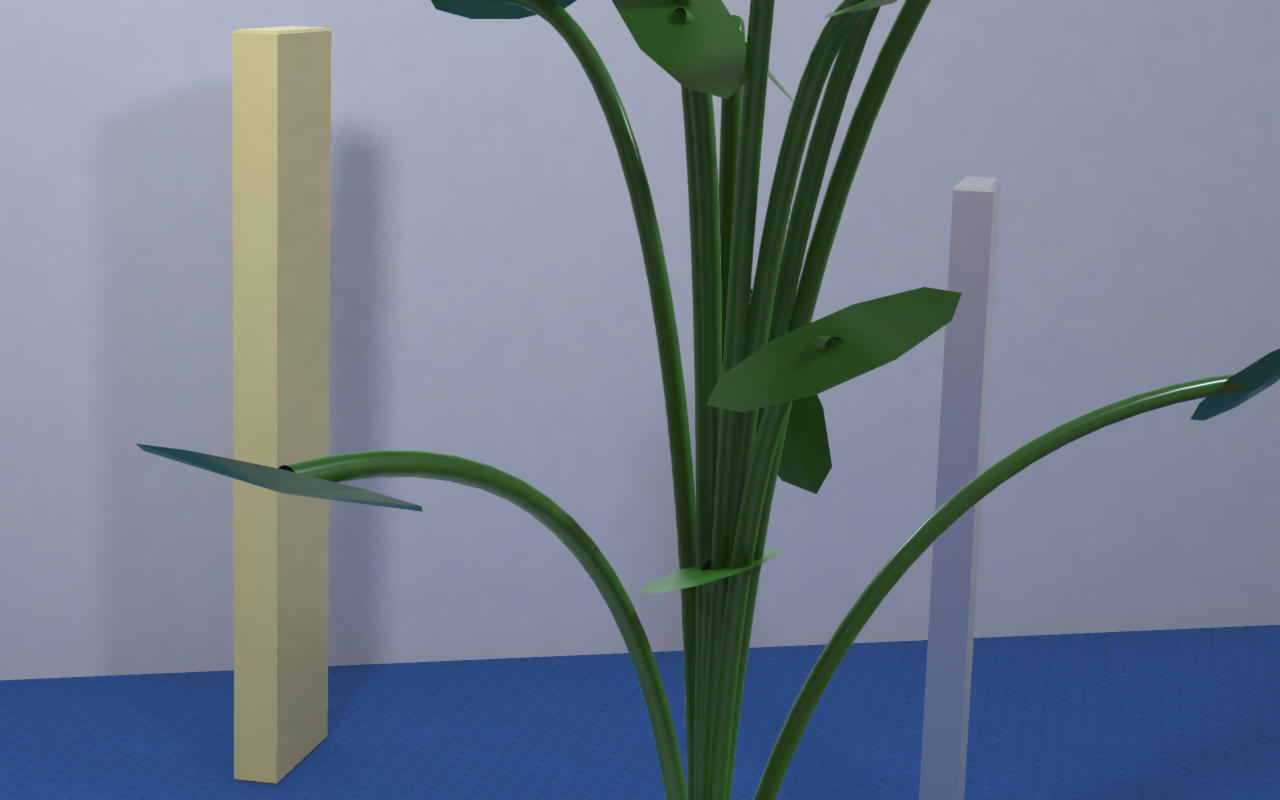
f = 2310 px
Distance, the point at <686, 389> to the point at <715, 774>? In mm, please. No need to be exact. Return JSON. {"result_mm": 3114}
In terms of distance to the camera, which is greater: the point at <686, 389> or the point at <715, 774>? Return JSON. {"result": "point at <686, 389>"}
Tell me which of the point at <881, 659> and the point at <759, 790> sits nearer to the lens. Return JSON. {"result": "point at <759, 790>"}
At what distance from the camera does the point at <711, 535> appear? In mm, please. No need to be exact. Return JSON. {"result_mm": 418}
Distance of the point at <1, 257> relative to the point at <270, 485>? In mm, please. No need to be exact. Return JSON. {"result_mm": 3072}
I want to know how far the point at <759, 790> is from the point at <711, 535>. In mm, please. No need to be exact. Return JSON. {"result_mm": 54}
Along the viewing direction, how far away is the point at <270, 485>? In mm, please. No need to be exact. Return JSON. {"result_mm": 312}
